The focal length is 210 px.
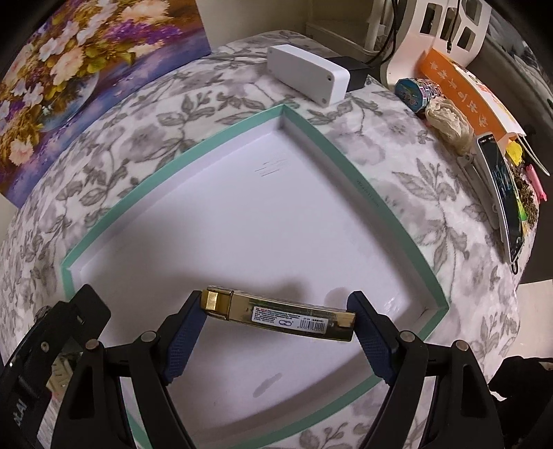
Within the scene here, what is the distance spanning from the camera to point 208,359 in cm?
14.3

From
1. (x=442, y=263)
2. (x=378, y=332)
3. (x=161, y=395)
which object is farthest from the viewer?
(x=442, y=263)

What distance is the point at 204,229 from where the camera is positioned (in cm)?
17.2

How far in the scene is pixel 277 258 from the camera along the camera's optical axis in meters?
0.163

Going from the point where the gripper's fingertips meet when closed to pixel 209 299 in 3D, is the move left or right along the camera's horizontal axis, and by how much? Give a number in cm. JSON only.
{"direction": "left", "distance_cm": 3.6}

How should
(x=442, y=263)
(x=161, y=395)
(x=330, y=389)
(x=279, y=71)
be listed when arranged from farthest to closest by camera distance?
(x=279, y=71), (x=442, y=263), (x=330, y=389), (x=161, y=395)

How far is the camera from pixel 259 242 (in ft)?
0.550

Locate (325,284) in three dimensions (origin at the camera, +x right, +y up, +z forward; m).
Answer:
(0.038, -0.036, 0.156)

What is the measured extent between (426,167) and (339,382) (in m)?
0.234

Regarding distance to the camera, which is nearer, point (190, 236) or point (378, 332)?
point (378, 332)

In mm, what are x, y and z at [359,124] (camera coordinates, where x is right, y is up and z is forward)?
(96, 129, 203)

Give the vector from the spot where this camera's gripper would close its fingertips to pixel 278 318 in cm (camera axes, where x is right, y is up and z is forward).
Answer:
(0.0, -0.4, -3.0)

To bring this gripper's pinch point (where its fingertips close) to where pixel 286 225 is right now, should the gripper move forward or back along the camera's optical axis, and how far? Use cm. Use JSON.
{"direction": "forward", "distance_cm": 4.1}

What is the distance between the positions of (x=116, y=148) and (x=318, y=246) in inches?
11.30

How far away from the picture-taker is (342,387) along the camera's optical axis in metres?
0.132

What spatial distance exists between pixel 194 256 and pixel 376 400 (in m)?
0.201

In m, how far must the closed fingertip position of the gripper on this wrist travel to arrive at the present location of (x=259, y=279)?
0.033

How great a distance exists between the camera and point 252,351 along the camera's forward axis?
144mm

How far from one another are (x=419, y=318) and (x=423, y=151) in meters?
0.186

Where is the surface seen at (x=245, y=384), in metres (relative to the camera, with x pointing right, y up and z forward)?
(-0.024, -0.116, 0.137)

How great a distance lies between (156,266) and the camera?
0.542ft

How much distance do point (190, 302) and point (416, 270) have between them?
161mm

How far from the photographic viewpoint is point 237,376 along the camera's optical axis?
13.9cm

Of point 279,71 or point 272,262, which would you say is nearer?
point 272,262

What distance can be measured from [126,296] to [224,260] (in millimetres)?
107

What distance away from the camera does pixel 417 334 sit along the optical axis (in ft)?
0.414

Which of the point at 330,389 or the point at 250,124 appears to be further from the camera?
the point at 250,124
